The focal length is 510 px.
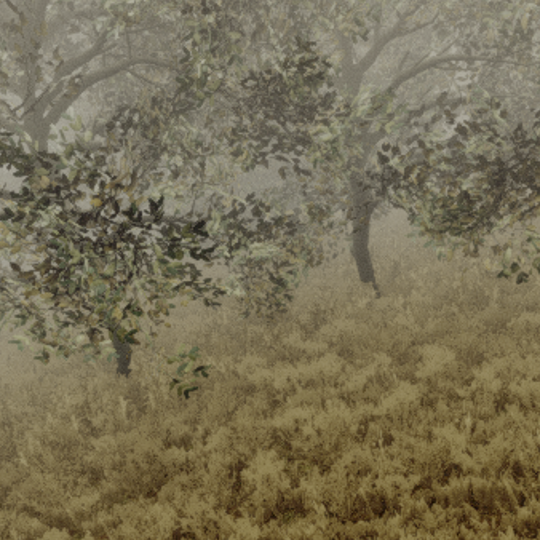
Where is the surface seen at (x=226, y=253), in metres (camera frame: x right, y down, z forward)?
(-0.75, -0.24, 9.48)

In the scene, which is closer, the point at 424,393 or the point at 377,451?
the point at 377,451

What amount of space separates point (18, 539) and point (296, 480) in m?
3.24

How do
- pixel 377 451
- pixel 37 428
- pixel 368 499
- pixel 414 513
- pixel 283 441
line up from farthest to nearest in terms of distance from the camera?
pixel 37 428 > pixel 283 441 > pixel 377 451 > pixel 368 499 > pixel 414 513

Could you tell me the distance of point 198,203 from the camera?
992 inches

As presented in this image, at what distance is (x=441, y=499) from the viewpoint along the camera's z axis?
15.9 feet

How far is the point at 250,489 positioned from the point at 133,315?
2.40 m

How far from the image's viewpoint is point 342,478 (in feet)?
16.8

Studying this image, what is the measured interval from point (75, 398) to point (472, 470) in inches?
270

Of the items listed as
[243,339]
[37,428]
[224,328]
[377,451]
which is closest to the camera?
[377,451]

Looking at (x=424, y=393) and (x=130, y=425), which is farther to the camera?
(x=130, y=425)

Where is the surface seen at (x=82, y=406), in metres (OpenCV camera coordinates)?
(-3.06, 2.30, 8.53)

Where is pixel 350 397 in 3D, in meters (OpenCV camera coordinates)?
(1.20, 1.89, 7.27)

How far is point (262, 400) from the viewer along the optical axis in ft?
26.7

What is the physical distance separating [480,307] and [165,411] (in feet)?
21.5

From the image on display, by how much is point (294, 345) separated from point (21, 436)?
5.11 metres

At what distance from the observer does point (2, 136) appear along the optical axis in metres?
5.85

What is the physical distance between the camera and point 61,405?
8.73 m

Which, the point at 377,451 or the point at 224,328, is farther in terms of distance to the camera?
the point at 224,328

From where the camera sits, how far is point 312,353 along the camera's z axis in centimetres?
955

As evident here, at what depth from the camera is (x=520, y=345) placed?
8029 millimetres

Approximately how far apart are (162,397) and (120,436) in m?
1.08

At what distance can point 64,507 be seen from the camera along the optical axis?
619 cm
